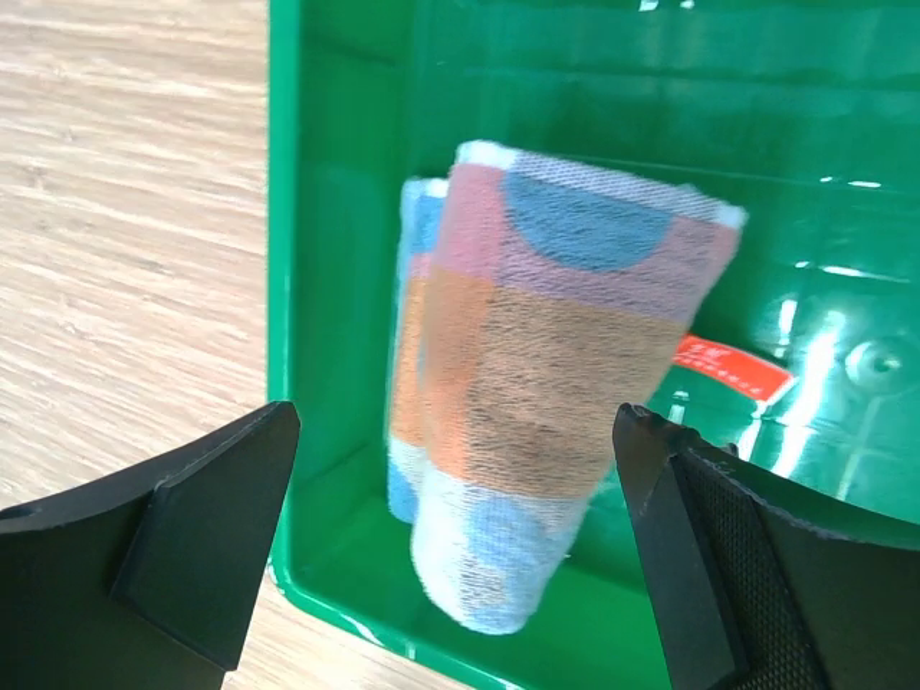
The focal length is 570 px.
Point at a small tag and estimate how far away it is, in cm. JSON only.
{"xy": [758, 380], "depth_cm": 18.5}
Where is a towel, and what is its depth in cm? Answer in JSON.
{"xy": [572, 272], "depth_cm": 14.8}
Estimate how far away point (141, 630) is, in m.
0.079
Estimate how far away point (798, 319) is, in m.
0.180
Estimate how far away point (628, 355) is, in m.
0.155
